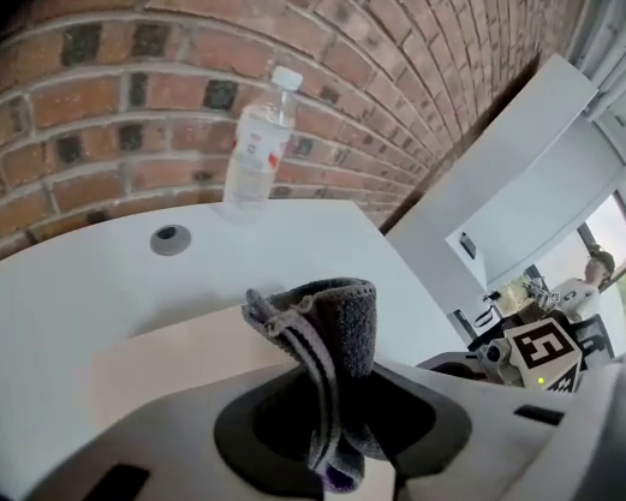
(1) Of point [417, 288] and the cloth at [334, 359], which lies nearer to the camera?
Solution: The cloth at [334, 359]
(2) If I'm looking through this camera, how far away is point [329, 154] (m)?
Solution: 0.400 meters
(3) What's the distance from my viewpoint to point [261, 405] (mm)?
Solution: 53 millimeters
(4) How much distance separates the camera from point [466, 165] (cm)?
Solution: 64.3 centimeters
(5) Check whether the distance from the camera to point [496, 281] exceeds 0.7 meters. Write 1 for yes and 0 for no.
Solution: 1
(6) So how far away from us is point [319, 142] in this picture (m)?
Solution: 0.359 meters
